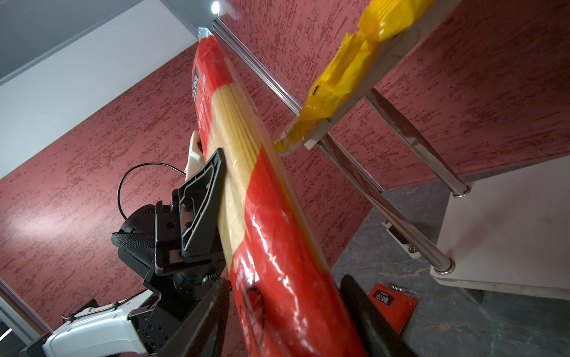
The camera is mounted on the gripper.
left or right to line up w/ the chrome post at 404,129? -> Right.
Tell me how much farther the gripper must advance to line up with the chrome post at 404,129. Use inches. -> Approximately 12.1 in.
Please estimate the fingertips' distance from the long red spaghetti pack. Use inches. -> Approximately 1.1 in.
